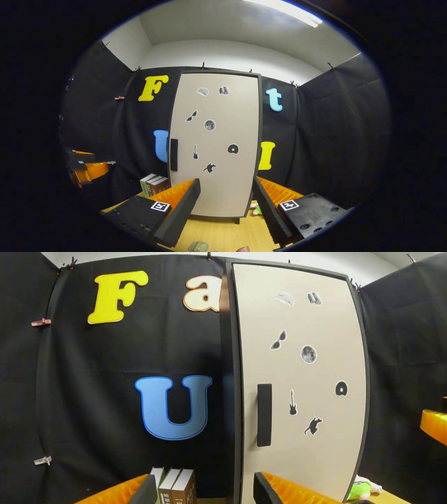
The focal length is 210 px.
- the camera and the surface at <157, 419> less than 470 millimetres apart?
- Nope
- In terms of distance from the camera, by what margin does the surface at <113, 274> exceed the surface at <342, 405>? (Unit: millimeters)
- Approximately 333 millimetres
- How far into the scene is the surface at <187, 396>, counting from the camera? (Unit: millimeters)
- Approximately 845 millimetres
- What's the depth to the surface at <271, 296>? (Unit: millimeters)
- Approximately 446 millimetres
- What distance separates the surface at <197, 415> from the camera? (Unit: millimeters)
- Approximately 845 millimetres
